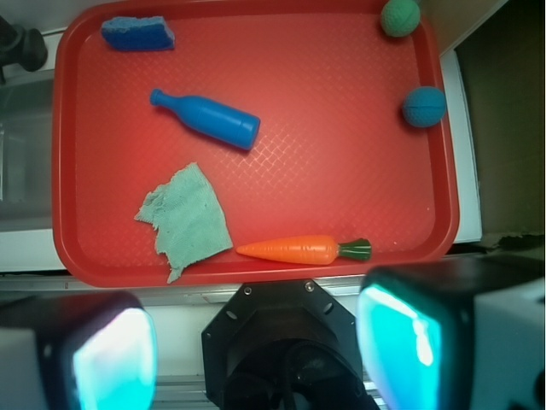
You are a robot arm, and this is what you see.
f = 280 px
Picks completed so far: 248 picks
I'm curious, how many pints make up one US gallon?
There are 8 pints in one US gallon.

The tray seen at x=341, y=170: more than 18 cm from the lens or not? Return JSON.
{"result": true}

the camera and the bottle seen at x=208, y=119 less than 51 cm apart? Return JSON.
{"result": true}

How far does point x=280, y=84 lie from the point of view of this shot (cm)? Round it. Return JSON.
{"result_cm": 30}

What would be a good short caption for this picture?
Gripper above assorted objects on a red tray

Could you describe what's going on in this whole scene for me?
A red tray holds a blue toy bottle, an orange carrot with a green top, a torn piece of pale green cloth, a blue sponge-like block and two small balls, one green and one blue. Parts of a gripper with glowing cyan-white pads reach in from the bottom of the view. Around the tray there are pale surfaces, with a grey basin-like area on the left.

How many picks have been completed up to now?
So far, 248 picks have been completed.

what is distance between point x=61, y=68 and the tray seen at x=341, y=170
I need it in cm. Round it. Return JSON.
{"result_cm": 32}

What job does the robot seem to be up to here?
Picking up objects from a tray

